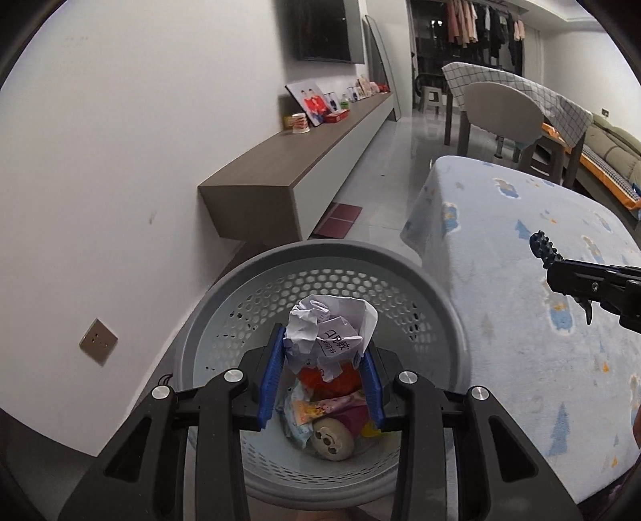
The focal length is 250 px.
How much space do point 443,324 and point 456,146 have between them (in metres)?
2.322

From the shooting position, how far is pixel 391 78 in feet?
7.669

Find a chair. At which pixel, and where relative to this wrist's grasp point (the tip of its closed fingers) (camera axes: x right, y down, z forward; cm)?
[501,112], offset (71.3, -64.8, 49.5)

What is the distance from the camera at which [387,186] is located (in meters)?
1.282

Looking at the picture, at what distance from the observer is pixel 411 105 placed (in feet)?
8.910

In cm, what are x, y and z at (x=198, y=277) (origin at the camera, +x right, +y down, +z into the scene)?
(-39.4, 2.9, 71.9)

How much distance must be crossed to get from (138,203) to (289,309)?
0.484 metres

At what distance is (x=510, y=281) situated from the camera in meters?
0.230

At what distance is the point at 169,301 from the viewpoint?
61.7 cm

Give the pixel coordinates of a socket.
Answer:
(98, 341)

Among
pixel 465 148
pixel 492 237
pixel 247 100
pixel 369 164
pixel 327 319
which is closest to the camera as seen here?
pixel 327 319

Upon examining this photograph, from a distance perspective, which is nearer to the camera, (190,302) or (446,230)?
(446,230)

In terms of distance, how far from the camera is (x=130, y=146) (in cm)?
40.0

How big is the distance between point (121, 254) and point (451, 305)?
65.2 cm

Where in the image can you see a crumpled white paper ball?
[327,335]

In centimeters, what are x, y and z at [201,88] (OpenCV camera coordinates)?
(-36.1, -54.1, 53.0)

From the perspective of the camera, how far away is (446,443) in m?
0.095

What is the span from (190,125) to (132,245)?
0.374 metres

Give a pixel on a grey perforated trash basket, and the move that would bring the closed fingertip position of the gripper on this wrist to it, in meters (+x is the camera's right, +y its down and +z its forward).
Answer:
(281, 297), offset (-0.051, 0.002, 0.180)

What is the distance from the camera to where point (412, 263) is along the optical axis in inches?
9.36

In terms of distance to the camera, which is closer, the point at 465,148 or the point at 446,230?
the point at 446,230

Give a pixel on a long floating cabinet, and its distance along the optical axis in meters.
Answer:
(305,160), 0.662 meters

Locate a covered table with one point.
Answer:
[549, 105]
